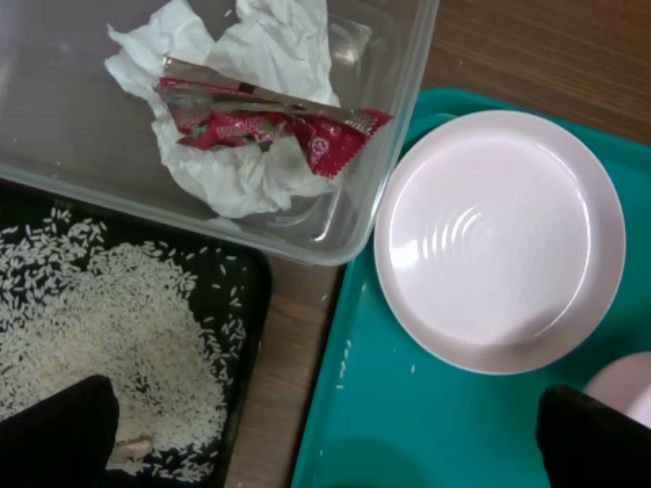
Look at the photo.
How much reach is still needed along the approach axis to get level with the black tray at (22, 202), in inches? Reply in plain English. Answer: Projected onto the approach axis, the distance from the fingertips to the black tray at (22, 202) comes to 8.1 in.
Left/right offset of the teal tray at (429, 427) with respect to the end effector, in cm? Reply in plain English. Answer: The sideways correction needed to align the end effector with the teal tray at (429, 427) is 7.5 cm to the right.
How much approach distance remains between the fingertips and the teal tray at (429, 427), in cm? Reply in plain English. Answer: The gripper's remaining advance to be level with the teal tray at (429, 427) is 16.3 cm.
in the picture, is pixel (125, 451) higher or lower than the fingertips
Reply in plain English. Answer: In the picture, pixel (125, 451) appears lower than the fingertips.
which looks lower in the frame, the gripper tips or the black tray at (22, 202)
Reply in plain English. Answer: In the frame, the gripper tips appear lower than the black tray at (22, 202).
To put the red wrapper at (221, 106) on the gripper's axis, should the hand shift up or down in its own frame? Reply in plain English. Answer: To aim directly at the red wrapper at (221, 106), the end effector must shift, in its own frame, up.
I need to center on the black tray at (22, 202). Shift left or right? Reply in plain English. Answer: With the gripper as reference, the black tray at (22, 202) sits to the left.
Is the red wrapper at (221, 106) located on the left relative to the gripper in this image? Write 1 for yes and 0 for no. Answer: 1
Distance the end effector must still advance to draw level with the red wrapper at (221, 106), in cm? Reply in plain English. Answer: In the gripper's forward direction, the gap from the tips to the red wrapper at (221, 106) measures 17.6 cm.
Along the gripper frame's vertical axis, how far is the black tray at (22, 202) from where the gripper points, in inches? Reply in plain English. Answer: For the arm to point straight at the black tray at (22, 202), its up/down shift in the gripper's frame is 1.2 in down.
